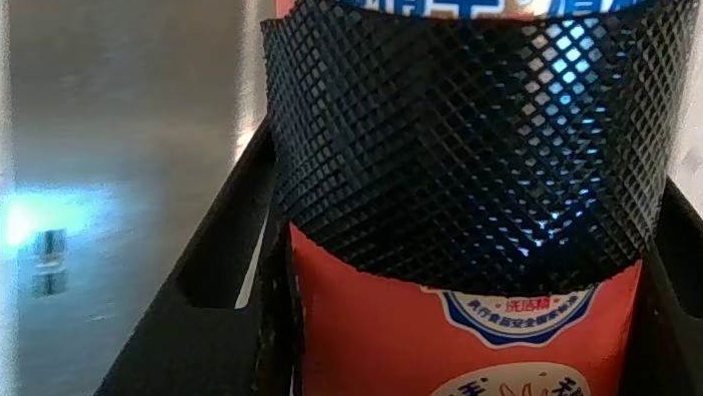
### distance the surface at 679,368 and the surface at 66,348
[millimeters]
About 497 millimeters, straight-line.

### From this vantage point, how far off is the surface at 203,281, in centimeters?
Depth: 9.7 centimeters.

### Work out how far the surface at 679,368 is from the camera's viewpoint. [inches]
Roughly 3.2 inches from the viewpoint.

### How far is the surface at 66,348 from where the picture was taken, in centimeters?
49.9 centimeters, roughly.

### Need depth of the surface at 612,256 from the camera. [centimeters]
Roughly 8.3 centimeters from the viewpoint.

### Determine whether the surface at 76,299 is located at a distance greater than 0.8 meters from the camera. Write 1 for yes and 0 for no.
0

